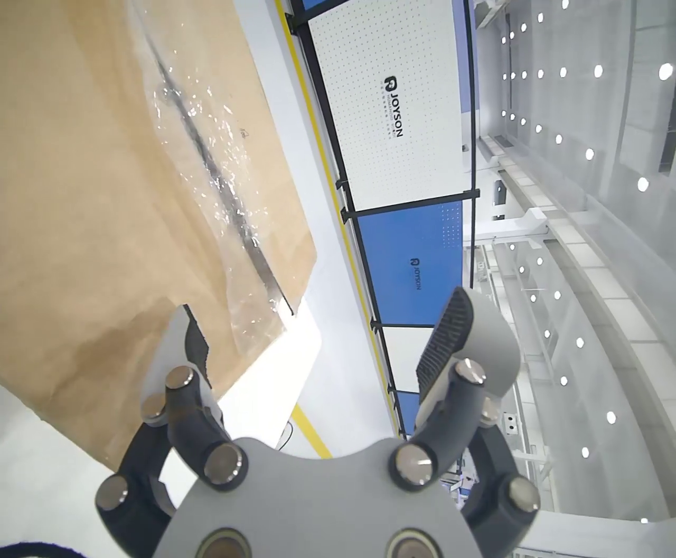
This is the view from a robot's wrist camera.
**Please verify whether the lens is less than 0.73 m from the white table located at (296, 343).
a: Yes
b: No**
a

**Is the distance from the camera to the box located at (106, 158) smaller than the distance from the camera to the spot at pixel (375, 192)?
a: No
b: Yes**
b

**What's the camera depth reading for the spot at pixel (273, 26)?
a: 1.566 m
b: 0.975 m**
a

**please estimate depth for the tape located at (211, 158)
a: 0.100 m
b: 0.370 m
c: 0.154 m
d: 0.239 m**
c

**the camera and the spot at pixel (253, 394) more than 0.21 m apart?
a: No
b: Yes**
b

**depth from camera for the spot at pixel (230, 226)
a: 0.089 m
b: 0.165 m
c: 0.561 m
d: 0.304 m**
b

